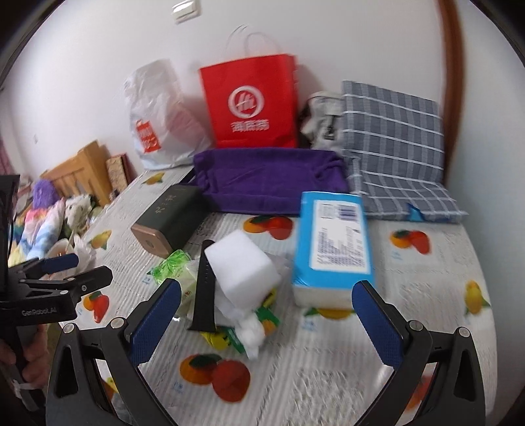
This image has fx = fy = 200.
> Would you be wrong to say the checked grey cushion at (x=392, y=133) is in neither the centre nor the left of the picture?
No
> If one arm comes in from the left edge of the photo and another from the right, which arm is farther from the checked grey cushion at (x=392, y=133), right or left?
Left
